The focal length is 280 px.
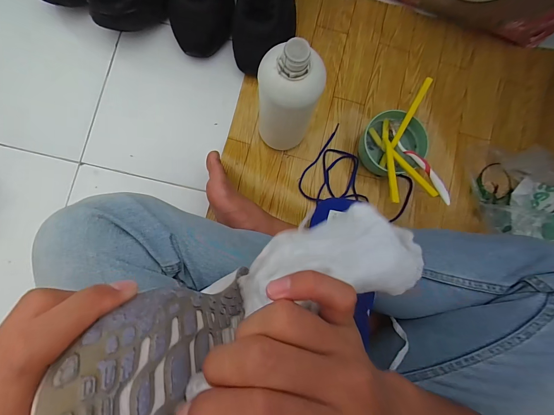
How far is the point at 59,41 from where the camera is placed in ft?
1.817

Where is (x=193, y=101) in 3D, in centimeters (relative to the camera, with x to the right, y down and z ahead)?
(-15.5, -19.8, 52.5)

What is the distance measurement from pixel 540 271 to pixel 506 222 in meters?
0.207

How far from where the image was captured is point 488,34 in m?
0.555

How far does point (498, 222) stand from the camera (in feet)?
1.538

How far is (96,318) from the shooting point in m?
0.127

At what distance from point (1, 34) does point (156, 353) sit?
2.331 feet

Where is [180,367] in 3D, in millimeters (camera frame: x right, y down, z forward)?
(-51, 85, 150)

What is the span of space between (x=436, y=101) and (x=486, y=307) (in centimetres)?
40.2

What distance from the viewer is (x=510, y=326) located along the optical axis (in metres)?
0.304

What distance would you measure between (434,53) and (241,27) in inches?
14.96

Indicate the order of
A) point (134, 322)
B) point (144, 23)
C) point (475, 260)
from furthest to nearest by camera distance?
point (144, 23) > point (475, 260) > point (134, 322)

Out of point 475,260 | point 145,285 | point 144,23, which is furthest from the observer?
point 144,23

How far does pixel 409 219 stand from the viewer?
527 millimetres

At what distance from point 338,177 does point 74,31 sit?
0.588 m

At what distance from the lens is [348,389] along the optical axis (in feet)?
0.410

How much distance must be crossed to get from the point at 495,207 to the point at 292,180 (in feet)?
1.198

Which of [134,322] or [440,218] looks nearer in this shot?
[134,322]

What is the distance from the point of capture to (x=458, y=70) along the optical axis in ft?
1.830

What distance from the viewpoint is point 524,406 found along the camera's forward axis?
0.984ft

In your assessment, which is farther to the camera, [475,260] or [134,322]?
[475,260]

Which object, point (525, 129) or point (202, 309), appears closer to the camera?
point (202, 309)

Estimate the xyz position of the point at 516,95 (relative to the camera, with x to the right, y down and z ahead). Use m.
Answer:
(0.464, -0.218, 0.549)
